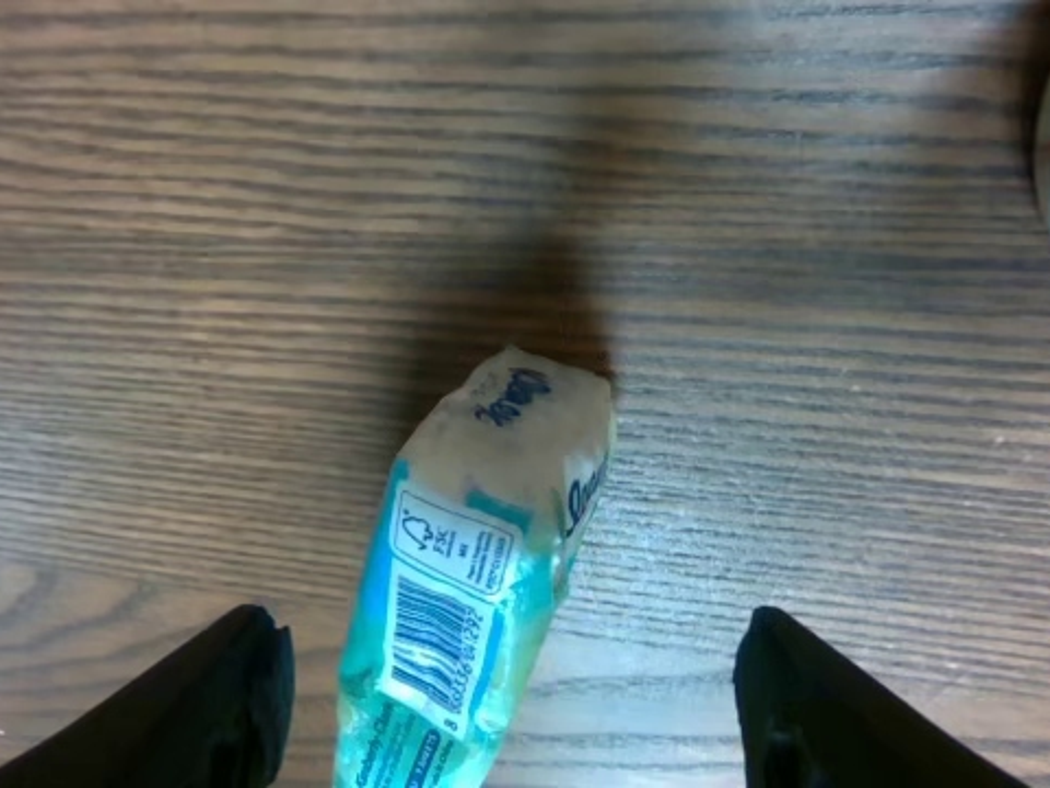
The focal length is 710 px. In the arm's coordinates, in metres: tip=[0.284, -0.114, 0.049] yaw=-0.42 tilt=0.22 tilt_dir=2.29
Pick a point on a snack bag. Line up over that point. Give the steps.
Snack bag: at (499, 469)
Where the gripper would land: (489, 627)
Offset right in the picture ≈ -0.001 m
Offset up in the picture ≈ 0.022 m
Picture right, in the arm's axes = (cos(yaw), sin(yaw)) = (cos(-0.42), sin(-0.42)) = (0.913, -0.408)
Picture up, in the arm's axes = (-sin(yaw), cos(yaw)) = (0.408, 0.913)
Move = offset right × picture right + offset up × picture up = -0.001 × (0.913, -0.408) + 0.022 × (0.408, 0.913) = (0.008, 0.020) m
Goal = tip + move = (0.284, -0.114) + (0.008, 0.020) = (0.292, -0.094) m
Distance to move = √(0.008² + 0.020²) = 0.022 m
Lined up before moving (within 0.02 m)? 0.022 ≥ 0.02, so no
